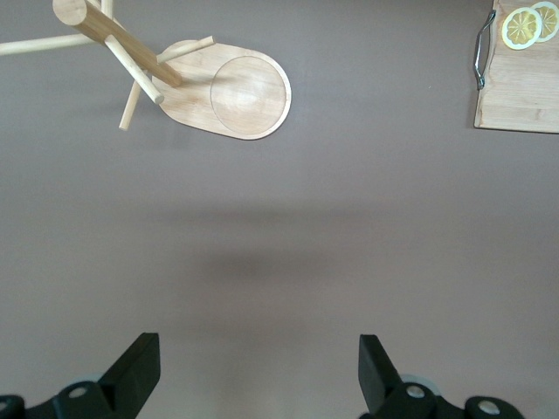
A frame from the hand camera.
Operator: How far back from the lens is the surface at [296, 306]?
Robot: It's about 0.619m away.
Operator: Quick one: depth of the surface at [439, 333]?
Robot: I'd estimate 0.643m.
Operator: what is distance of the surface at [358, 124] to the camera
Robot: It's roughly 0.558m from the lens.
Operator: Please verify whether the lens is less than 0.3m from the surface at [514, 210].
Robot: no
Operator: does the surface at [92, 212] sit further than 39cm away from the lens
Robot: yes
